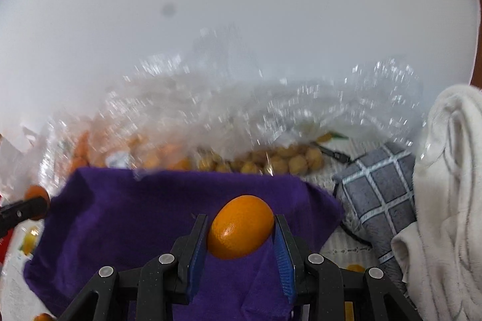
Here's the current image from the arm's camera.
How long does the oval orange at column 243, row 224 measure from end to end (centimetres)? about 4.0 centimetres
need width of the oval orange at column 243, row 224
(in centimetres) about 2.9 centimetres
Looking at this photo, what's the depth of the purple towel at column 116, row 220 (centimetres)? about 22.0 centimetres
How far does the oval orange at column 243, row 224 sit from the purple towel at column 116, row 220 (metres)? about 0.202 metres
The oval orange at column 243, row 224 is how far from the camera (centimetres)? about 10.1 centimetres
